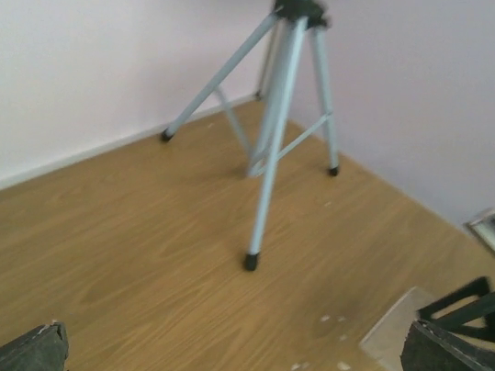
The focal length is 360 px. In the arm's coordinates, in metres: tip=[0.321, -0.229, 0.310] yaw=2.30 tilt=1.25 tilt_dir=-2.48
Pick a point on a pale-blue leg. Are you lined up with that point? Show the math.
Pale-blue leg: at (269, 23)
Where the gripper would land, going straight down: below the image
Gap right in the image ~ 0.058 m
Gap up in the image ~ 0.435 m
Image right, in the arm's axes = (cos(yaw), sin(yaw)) = (cos(2.30), sin(2.30)) = (-0.666, 0.746)
Image up, in the arm's axes = (-sin(yaw), cos(yaw)) = (-0.746, -0.666)
Move = gap right * image right + gap up * image up = 0.058 * (-0.666, 0.746) + 0.435 * (-0.746, -0.666) = (-0.363, -0.246) m
Goal = tip + move = (0.321, -0.229) + (-0.363, -0.246) = (-0.042, -0.475) m
Length of the move = sqrt((-0.363)**2 + (-0.246)**2) = 0.439 m
Lined up (within 0.02 m)? 0.439 >= 0.02, so no
